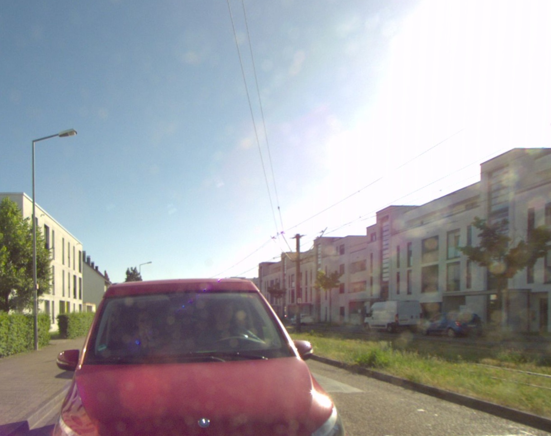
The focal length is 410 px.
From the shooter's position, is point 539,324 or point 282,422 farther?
point 539,324

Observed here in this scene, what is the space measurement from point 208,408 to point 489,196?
39.8 metres

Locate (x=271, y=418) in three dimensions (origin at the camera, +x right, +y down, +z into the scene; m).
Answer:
(-0.02, 1.15, 2.28)

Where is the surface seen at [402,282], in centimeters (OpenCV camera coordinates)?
(1251, 714, 4798)

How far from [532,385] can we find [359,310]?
39.2 m

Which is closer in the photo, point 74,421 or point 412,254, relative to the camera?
point 74,421

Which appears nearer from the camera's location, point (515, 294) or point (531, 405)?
point (531, 405)

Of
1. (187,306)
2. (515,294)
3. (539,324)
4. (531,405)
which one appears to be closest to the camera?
(187,306)

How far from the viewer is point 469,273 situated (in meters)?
39.3

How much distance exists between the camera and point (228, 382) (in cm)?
259

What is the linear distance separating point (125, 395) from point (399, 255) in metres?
48.9

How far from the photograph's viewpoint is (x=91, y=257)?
2591 inches

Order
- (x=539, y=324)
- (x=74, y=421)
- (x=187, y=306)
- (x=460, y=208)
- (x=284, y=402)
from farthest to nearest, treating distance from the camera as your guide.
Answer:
(x=460, y=208)
(x=539, y=324)
(x=187, y=306)
(x=284, y=402)
(x=74, y=421)

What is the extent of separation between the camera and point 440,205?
46.2m

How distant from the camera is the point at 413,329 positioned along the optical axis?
34.3m

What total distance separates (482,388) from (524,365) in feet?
17.5

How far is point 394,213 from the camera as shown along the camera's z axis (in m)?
51.2

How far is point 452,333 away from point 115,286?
180ft

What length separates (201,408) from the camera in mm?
2245

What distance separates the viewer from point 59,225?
32.1 meters

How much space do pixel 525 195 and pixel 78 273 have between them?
36.9 meters

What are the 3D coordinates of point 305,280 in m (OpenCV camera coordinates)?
(4.32, 10.81, 73.49)

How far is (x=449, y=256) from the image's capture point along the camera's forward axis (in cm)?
4187
